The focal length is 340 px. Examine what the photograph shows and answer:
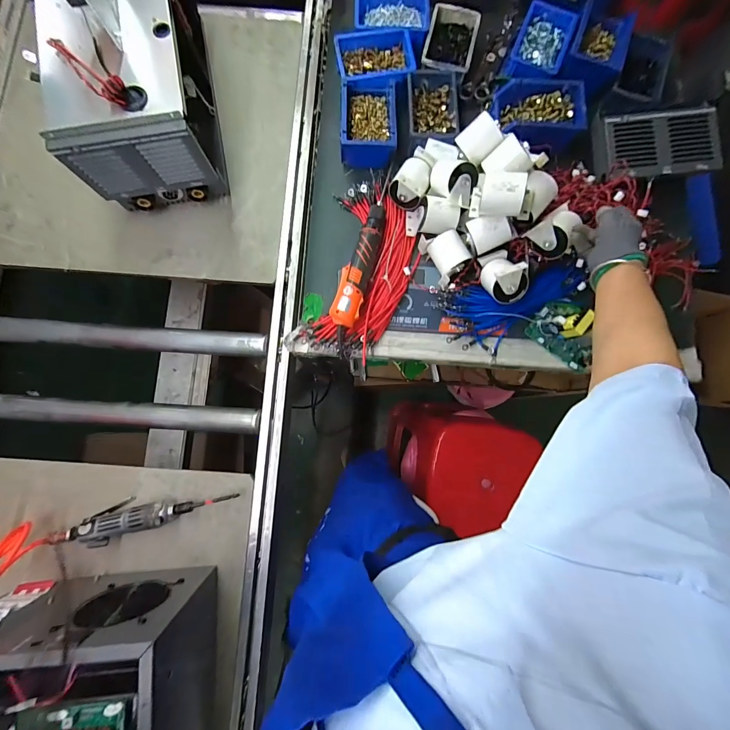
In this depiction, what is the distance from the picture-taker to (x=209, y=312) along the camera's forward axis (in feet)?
2.92

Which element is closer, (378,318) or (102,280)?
(378,318)

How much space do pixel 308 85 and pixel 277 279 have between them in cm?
43.3

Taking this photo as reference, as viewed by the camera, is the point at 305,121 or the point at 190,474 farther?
the point at 305,121

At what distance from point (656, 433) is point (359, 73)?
802 millimetres

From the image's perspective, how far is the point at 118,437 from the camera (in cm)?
125.2

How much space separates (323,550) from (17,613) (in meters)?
0.42

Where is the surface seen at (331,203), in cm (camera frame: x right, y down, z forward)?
(-6.5, -31.2, 65.8)

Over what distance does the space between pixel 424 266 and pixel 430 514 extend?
47.6 centimetres

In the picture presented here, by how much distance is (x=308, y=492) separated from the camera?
130.5cm

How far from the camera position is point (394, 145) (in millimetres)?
618

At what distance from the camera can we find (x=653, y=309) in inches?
14.08

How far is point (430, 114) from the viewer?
0.68m

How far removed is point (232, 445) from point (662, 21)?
2.54 m

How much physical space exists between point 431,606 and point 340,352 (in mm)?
415

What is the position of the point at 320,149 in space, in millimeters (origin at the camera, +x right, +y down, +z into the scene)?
(-89, -429, 675)

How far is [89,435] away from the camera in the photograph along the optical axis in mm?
1233

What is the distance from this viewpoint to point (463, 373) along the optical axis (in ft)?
3.35

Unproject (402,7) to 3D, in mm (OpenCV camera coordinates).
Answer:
(77, -732, 695)

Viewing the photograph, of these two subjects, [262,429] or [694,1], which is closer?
[262,429]

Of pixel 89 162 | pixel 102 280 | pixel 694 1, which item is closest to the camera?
pixel 89 162

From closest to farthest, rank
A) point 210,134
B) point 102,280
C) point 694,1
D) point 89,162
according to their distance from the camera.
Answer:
point 89,162 < point 210,134 < point 102,280 < point 694,1

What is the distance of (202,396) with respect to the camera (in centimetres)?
86.5
